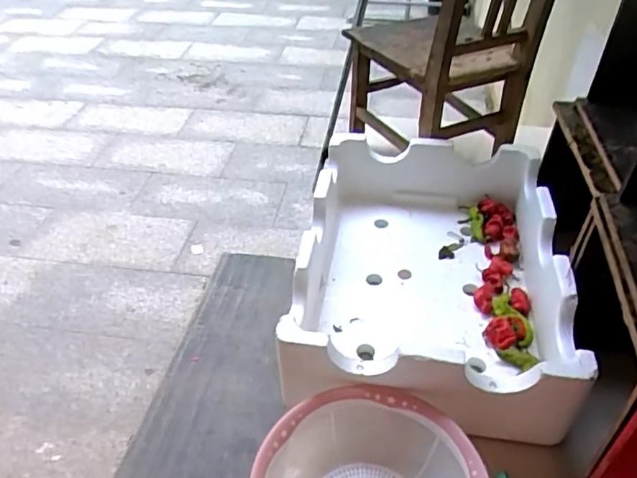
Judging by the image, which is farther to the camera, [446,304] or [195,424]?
[195,424]

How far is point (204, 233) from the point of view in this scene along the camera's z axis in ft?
6.877

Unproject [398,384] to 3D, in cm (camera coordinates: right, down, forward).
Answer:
(11.2, 20.3, 76.0)

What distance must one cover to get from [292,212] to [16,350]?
1.095 metres

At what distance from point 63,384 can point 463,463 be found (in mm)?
1220

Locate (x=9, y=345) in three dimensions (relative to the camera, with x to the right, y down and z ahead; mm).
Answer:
(-915, 314, 1608)

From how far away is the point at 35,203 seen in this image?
217.3 cm

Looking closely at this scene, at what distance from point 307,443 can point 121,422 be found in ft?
2.846

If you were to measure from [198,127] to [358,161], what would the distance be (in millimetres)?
1681

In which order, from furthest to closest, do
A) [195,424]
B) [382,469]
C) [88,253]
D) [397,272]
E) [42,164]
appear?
[42,164]
[88,253]
[195,424]
[397,272]
[382,469]

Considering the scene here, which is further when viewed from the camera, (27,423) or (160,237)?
(160,237)

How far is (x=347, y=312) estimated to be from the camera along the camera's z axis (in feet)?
3.225

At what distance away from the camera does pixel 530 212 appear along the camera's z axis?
1067 millimetres

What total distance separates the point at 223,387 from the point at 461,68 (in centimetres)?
102.8

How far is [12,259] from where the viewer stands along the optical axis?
193.8 centimetres

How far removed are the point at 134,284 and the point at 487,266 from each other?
122.9 cm

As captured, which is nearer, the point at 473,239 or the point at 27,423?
the point at 473,239

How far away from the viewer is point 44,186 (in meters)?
2.307

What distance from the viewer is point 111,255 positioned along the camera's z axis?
6.467 feet

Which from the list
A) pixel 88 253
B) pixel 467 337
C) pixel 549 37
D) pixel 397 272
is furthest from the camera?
pixel 88 253

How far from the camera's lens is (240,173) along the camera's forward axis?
247.4 cm

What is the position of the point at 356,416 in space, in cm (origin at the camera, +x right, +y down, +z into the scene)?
(5.5, 25.2, 77.1)

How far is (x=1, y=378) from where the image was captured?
154.9cm
